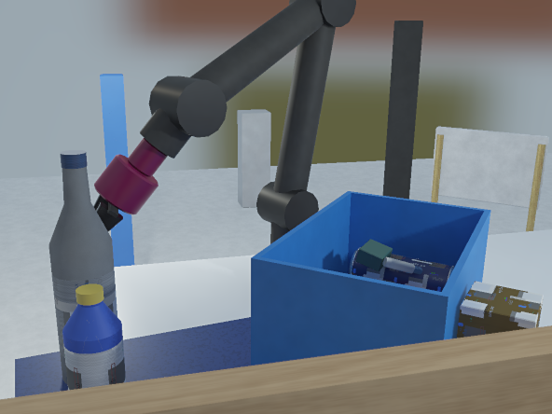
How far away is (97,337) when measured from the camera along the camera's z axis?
26.29 inches

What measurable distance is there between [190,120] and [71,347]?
0.319 meters

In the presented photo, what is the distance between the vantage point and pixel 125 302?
101.2 cm

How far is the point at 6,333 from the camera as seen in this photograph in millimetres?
2466

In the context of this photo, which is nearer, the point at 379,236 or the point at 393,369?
the point at 393,369

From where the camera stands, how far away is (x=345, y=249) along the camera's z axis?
877mm

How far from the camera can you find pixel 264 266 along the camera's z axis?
0.609 meters

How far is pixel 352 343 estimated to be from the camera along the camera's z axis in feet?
1.924

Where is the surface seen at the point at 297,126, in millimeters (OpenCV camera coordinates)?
(37, -137, 1011)

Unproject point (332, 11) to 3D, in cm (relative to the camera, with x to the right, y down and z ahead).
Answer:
(9.2, -31.7, 96.7)

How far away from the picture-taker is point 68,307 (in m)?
0.735

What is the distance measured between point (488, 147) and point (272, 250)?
190.3 centimetres

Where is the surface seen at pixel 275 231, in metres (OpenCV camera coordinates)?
(-0.001, 0.044, 1.056)

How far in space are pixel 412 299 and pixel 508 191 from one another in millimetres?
1958

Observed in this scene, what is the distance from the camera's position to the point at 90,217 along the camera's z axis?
2.389 feet

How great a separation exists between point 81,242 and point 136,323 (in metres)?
0.266

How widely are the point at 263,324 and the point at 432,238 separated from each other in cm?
31.5

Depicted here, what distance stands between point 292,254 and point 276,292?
0.300 feet

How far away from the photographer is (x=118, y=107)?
2404 millimetres
